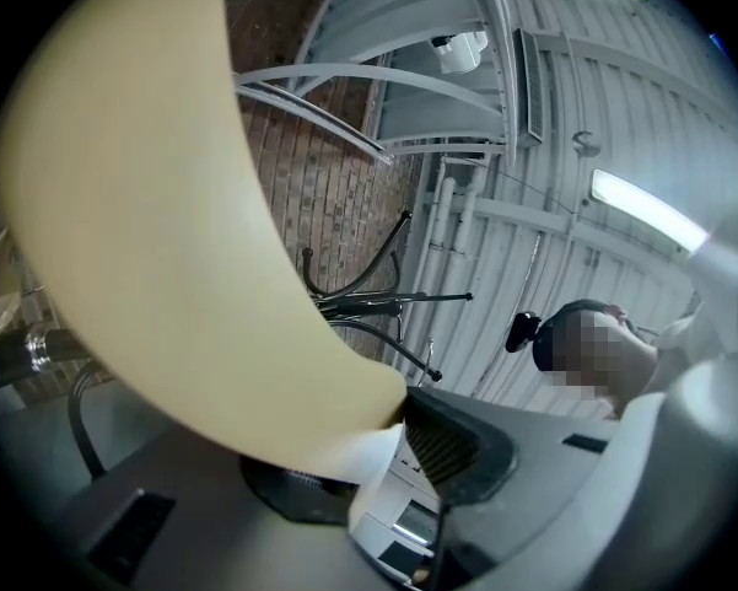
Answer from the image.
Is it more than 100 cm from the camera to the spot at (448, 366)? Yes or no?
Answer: Yes
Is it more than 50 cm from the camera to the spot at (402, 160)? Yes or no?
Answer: Yes
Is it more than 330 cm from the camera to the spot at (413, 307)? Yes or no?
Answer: No
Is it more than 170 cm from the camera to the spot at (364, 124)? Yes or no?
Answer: No
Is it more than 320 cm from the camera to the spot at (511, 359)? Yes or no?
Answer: No
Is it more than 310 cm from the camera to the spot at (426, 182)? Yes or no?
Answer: No
